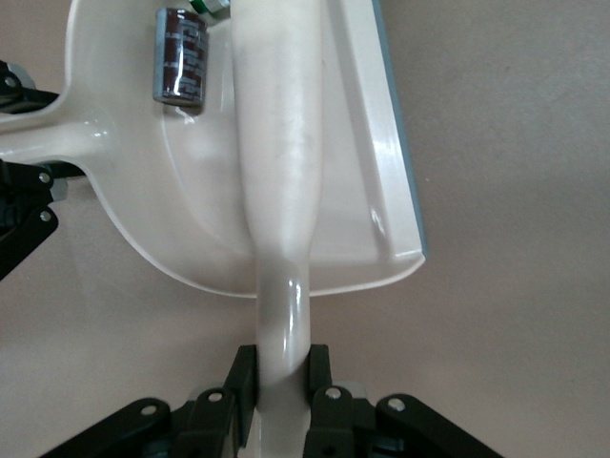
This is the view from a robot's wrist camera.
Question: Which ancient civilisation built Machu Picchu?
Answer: Machu Picchu was built by the Inca in the 15th century.

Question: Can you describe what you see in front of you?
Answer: I see a white dustpan with a grey edge, with a small dark cylinder and part of a green and silvery object in it. A long white handle runs down over the pan to a black gripper at the bottom, and another black gripper is at the pan's handle on the left.

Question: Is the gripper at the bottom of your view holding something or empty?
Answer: It's closed around a white handle.

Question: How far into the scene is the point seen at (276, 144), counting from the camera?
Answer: Looks like 153 millimeters.

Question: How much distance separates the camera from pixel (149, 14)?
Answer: Roughly 214 millimeters.

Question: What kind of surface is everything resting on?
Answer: It's a plain, smooth-looking surface in a greyish beige colour.

